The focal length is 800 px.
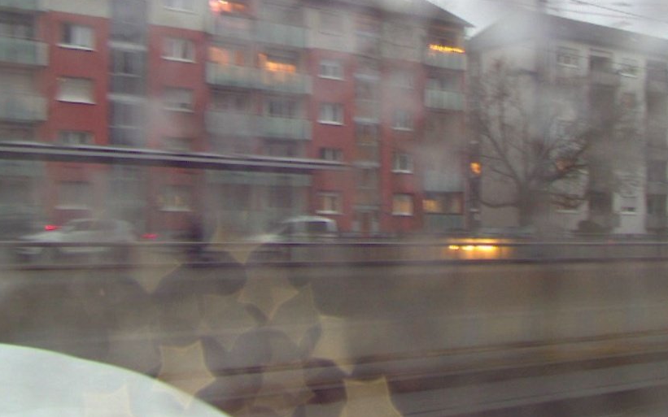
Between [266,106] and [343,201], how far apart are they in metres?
7.36

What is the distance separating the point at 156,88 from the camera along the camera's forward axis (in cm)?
4226

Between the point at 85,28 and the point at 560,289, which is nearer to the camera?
the point at 560,289

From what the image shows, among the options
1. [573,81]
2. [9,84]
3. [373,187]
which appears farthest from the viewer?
[573,81]

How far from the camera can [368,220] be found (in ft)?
167

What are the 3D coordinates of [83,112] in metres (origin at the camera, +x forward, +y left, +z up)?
(39.90, 12.82, 4.72)

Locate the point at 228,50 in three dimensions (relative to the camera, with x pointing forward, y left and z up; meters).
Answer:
(46.15, 6.21, 8.81)

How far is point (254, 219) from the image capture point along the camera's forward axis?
770 inches

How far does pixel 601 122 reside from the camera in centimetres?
5208

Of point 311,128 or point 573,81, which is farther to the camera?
point 573,81

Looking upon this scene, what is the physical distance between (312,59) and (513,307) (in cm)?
4241

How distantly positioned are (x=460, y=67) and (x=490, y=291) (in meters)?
50.1

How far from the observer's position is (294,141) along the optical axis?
48.4 metres

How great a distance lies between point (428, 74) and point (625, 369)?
170 ft

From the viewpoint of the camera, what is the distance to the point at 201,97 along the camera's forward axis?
4384 centimetres

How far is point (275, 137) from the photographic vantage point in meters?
47.8

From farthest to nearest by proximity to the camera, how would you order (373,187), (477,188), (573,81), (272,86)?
(477,188), (573,81), (373,187), (272,86)

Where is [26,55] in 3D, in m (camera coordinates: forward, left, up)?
(38.04, 15.08, 7.23)

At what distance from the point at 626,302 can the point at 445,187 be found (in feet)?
158

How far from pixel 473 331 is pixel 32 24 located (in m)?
37.5

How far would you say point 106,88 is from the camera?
40.6m

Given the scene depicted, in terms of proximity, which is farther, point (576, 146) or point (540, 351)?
point (576, 146)

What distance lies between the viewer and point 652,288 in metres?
7.99
